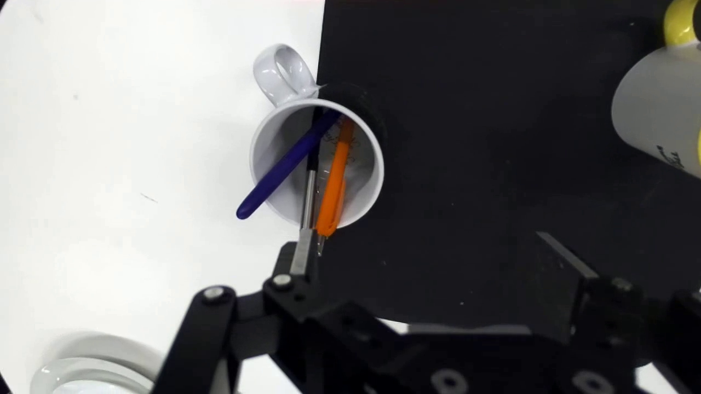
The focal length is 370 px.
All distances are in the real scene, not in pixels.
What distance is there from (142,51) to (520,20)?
1.021ft

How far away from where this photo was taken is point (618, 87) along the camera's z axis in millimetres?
285

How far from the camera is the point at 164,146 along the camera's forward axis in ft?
1.187

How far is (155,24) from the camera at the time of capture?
1.042 feet

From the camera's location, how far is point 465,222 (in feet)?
1.135

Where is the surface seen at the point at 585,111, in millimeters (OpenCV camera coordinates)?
(190, -67, 296)

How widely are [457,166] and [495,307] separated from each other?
0.515ft

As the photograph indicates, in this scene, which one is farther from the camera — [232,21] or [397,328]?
[397,328]

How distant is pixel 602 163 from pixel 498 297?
15.4 centimetres

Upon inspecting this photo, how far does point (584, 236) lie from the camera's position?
0.336 m

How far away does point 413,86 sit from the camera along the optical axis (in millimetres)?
306

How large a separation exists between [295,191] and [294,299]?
0.582 feet

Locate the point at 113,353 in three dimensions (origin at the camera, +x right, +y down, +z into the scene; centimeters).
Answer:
(-30.3, 20.6, 49.1)

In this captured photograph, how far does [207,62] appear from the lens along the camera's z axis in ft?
1.062

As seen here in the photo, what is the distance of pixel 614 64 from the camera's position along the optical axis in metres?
0.281

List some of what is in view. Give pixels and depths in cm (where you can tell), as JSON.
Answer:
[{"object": "black-and-silver pen", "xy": [309, 197], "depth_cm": 25.7}, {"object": "black-and-white mug", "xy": [365, 178]}, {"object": "black mat", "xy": [465, 180], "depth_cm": 33.1}, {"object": "dark blue pen", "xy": [287, 163], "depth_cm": 25.3}, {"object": "orange pen", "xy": [333, 191], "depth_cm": 25.6}]

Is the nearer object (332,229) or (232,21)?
(332,229)

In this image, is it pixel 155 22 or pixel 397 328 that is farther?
pixel 397 328
